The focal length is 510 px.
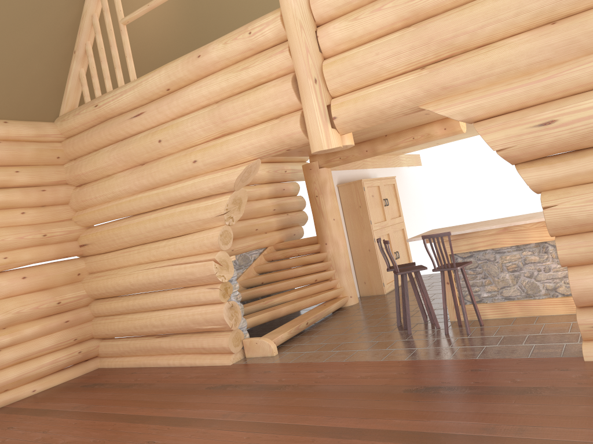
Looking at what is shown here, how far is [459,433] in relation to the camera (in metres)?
3.90

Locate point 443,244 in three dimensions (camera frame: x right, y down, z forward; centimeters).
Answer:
(185, 28, 647)

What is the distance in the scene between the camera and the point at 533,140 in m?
4.89

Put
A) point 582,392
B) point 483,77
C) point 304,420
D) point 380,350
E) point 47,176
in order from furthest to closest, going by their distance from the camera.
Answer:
point 47,176
point 380,350
point 483,77
point 304,420
point 582,392

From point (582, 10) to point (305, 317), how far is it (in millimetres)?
5923

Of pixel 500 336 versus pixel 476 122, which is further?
pixel 500 336

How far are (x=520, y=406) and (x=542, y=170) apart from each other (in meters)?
2.24

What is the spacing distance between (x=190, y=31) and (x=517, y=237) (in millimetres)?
7461

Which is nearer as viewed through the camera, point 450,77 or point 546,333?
point 450,77

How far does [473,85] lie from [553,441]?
3360mm

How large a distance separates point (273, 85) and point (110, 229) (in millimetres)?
3941

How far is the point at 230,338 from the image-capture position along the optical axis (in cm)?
739

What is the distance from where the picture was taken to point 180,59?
288 inches

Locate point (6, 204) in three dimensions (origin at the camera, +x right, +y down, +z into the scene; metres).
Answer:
(-4.55, -0.28, 8.05)

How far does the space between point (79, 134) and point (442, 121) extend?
6216mm

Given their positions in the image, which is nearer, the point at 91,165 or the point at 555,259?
the point at 555,259

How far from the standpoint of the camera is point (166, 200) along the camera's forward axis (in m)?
7.79

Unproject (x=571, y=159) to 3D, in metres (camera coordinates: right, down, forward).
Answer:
(2.61, -0.59, 4.87)

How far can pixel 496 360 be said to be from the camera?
531 cm

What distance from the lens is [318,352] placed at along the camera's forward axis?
705 centimetres

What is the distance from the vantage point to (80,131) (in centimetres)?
889

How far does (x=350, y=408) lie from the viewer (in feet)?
15.8

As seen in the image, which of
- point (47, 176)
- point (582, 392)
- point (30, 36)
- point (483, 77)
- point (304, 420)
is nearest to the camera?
point (582, 392)
